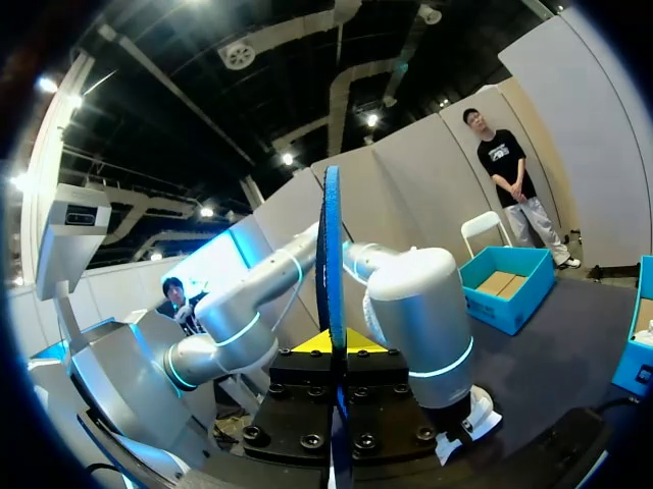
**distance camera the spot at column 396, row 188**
195.9 centimetres, roughly.

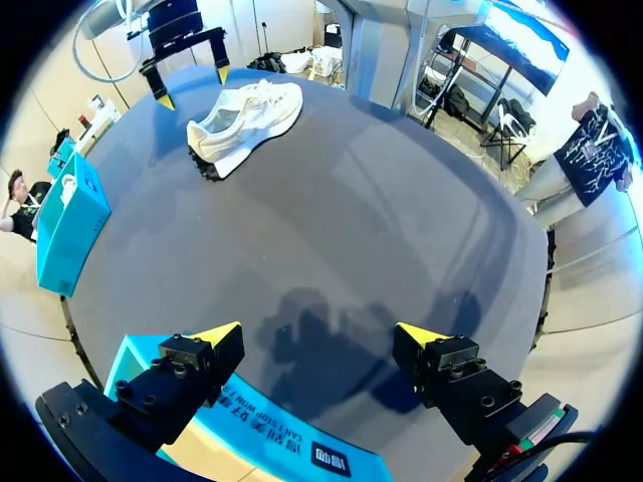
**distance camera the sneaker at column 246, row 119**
31.3 centimetres, roughly.

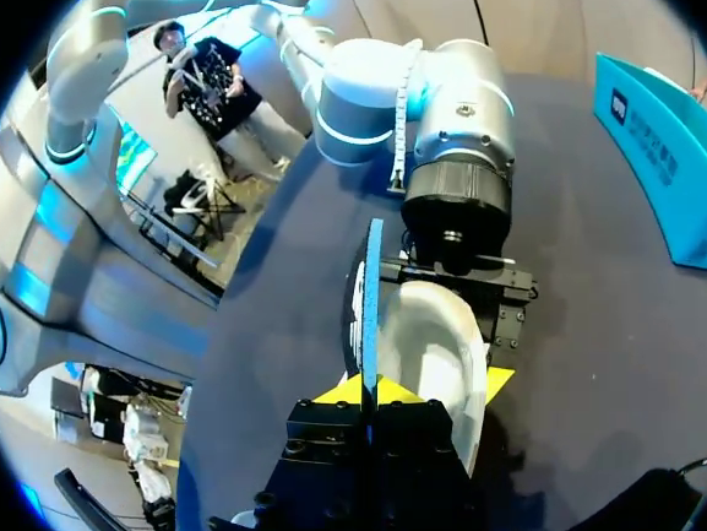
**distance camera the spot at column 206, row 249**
215.4 centimetres, roughly.

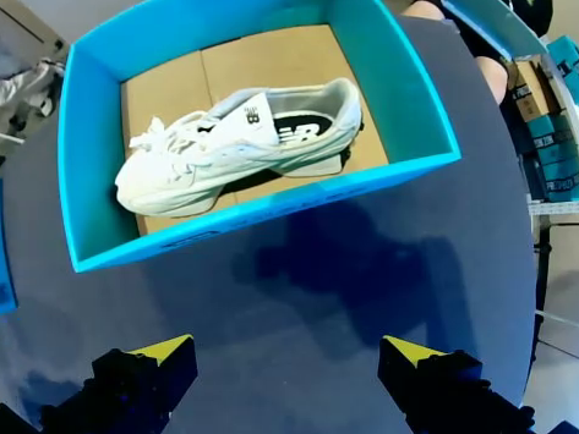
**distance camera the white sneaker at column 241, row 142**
20.2 centimetres, roughly.

